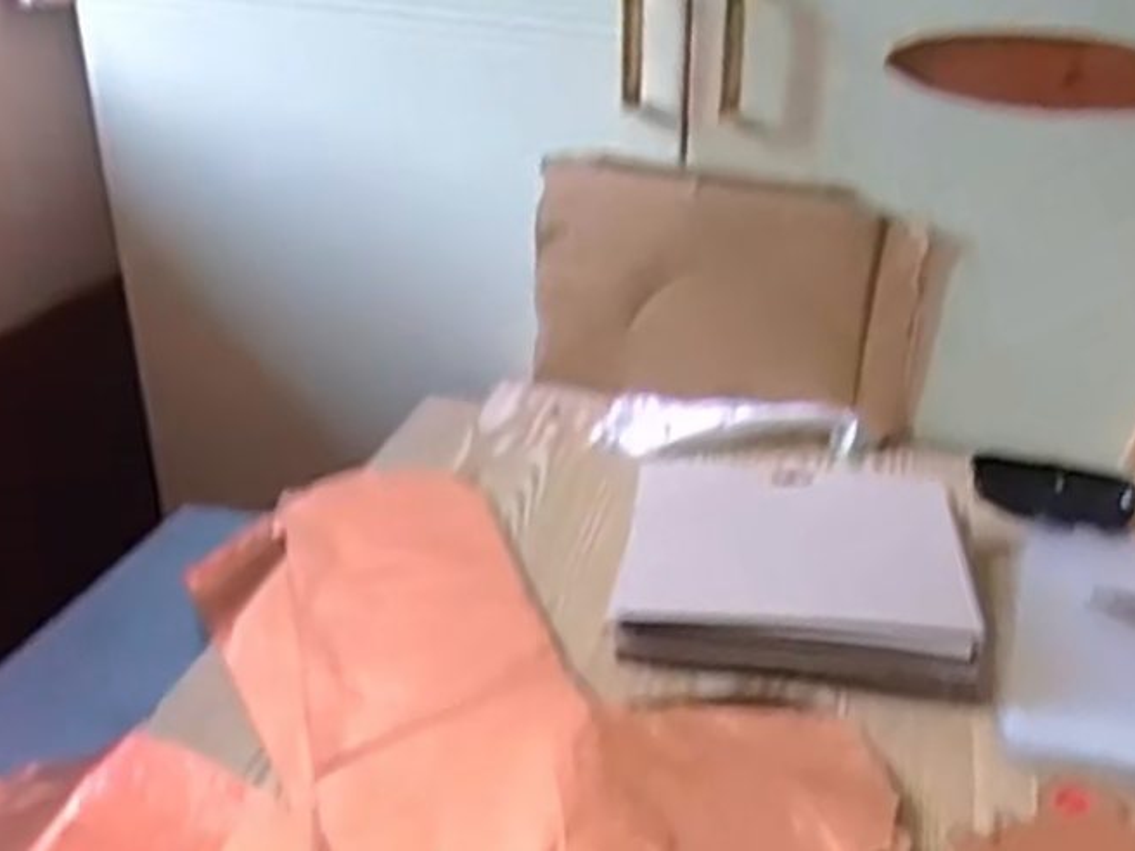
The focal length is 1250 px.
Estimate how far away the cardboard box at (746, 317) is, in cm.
90.2
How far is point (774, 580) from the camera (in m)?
0.710
